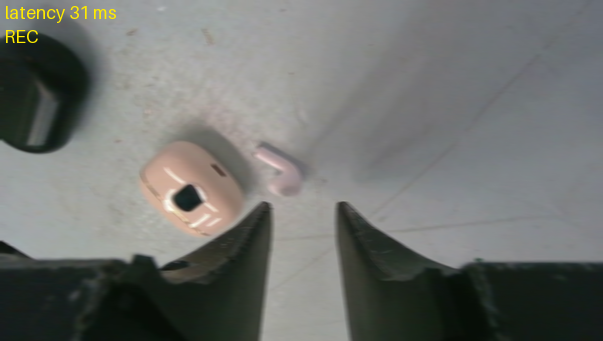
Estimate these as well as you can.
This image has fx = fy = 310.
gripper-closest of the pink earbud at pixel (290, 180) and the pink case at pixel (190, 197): The pink earbud.
